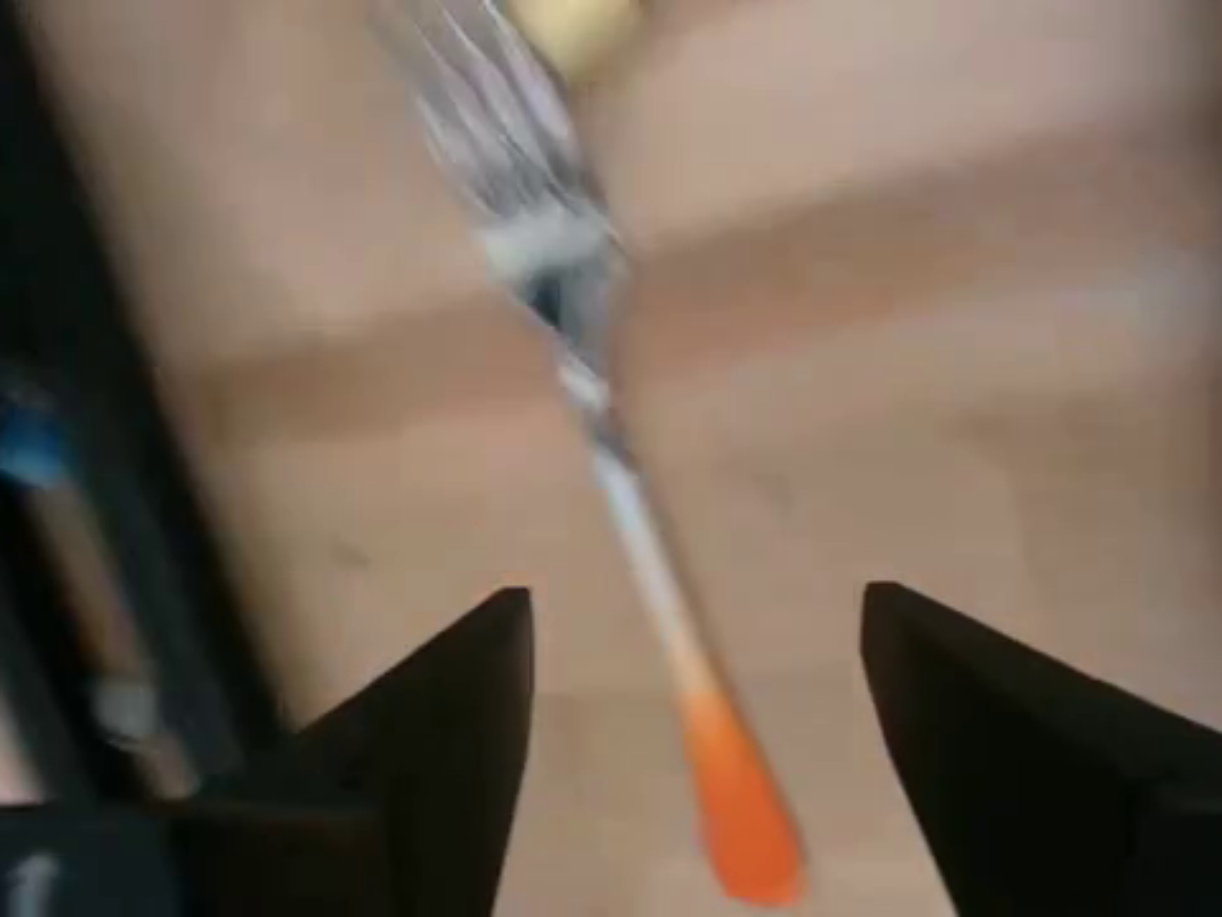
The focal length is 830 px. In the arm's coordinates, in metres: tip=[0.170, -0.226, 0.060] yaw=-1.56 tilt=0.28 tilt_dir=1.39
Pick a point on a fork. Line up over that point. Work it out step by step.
Fork: pixel (502, 143)
Spot straight below the gripper: (754, 460)
Error right in the image ≈ -0.055 m
Error up in the image ≈ 0.065 m
Image right, in the arm's axes = (cos(yaw), sin(yaw)) = (cos(-1.56), sin(-1.56)) = (0.011, -1.000)
Image up, in the arm's axes = (-sin(yaw), cos(yaw)) = (1.000, 0.011)
Move = error right × image right + error up × image up = -0.055 × (0.011, -1.000) + 0.065 × (1.000, 0.011) = (0.064, 0.056) m
Goal = tip + move = (0.170, -0.226) + (0.064, 0.056) = (0.234, -0.170) m
Length of the move = √(0.064² + 0.056²) = 0.085 m
Lined up before the move (within 0.02 m)? 0.085 ≥ 0.02, so no
